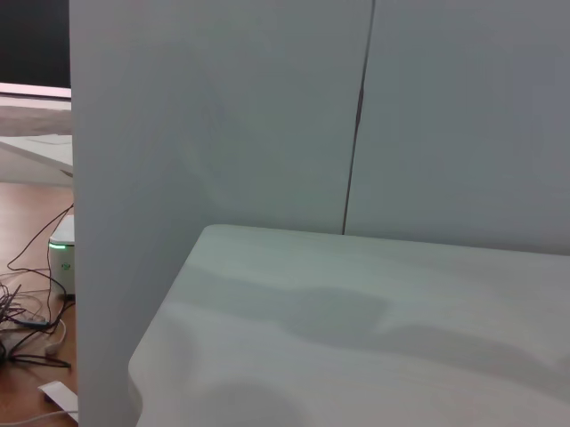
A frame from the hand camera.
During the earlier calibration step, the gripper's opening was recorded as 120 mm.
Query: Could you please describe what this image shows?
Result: The image shows a pale, smooth surface with soft shadows in front of light grey panels, with a small box bearing a lit strip, tangled cables and part of a screen visible at the left.
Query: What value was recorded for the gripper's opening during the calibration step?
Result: The gripper's opening was recorded as 120 mm.
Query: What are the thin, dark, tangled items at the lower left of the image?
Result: Cables.
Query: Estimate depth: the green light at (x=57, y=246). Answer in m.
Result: The green light at (x=57, y=246) sits 1.976 m from the camera.
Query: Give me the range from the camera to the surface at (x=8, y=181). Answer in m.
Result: From the lens, the surface at (x=8, y=181) is about 3.145 m away.
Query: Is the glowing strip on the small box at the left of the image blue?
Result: No, the glowing strip on that box is green.
